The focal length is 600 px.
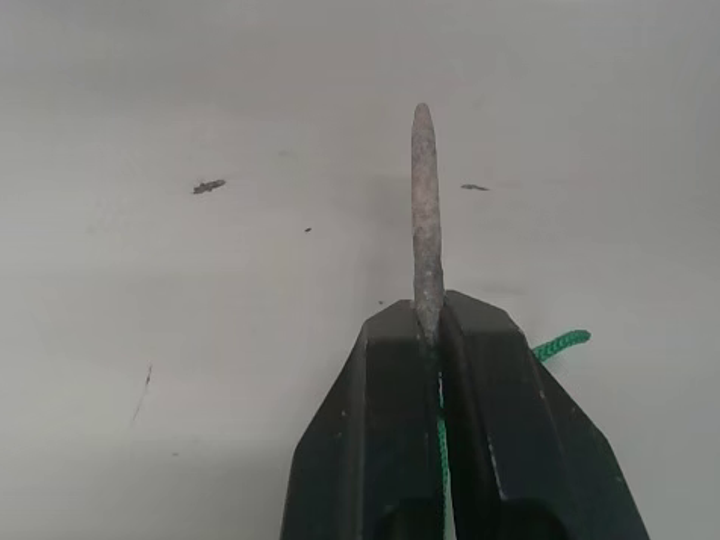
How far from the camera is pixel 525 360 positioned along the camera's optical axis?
0.07 meters

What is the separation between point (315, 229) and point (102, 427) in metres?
0.06

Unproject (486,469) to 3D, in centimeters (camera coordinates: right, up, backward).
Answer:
(1.3, -2.0, -6.1)

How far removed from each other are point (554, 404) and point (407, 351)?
1.9cm

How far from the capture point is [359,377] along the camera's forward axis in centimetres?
7.3

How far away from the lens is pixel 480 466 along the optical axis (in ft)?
0.20

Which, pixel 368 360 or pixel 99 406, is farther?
pixel 99 406

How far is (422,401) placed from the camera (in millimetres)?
68

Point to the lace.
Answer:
(422, 212)

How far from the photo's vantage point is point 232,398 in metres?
0.11

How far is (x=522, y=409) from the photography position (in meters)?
0.07

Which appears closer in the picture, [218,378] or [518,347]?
[518,347]

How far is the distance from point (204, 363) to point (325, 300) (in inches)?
1.01

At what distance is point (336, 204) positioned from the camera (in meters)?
0.13

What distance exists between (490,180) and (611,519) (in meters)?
0.08

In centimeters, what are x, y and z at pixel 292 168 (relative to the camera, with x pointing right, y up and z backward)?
(-1.5, 2.3, -13.4)

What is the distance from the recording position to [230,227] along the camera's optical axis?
0.421 ft
